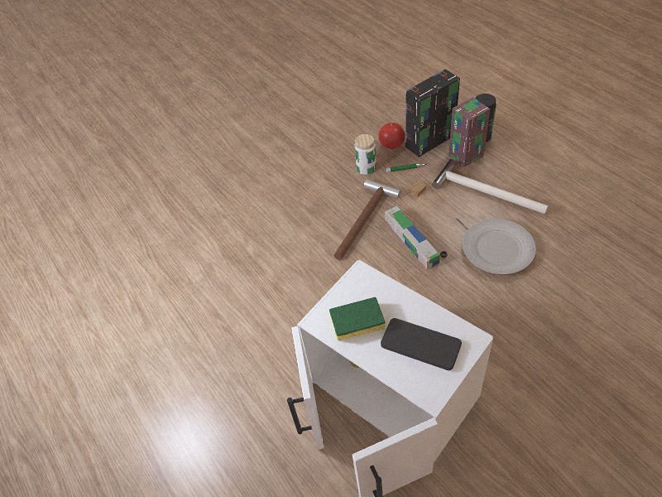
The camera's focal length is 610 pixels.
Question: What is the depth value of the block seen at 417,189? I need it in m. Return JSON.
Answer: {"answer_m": 1.78}

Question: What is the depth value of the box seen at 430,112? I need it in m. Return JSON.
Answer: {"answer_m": 1.79}

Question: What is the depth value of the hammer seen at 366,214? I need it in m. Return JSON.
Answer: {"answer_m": 1.73}

